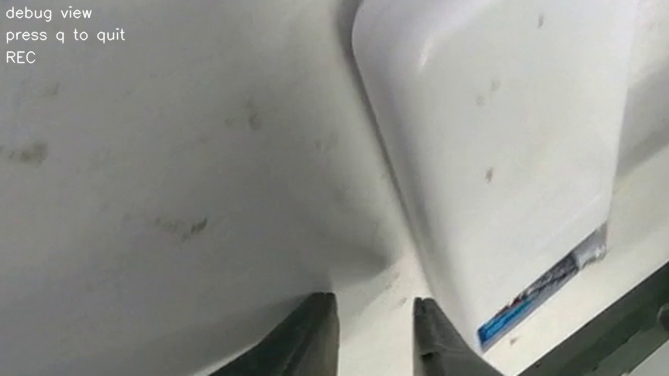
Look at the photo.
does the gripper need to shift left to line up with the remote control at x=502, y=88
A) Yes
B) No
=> B
